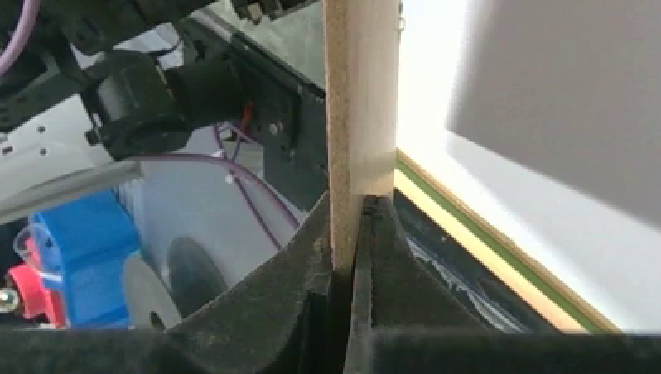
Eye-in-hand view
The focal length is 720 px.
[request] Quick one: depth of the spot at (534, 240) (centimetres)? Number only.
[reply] 45.6
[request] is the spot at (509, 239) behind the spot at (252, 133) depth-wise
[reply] no
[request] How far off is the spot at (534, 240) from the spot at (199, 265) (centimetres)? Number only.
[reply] 57.4
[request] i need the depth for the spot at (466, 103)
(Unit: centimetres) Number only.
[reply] 46.6
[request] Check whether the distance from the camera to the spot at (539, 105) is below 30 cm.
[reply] no
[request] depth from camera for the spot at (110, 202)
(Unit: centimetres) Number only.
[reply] 111.6
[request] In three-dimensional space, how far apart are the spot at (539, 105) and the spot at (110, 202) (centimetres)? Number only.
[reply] 83.7
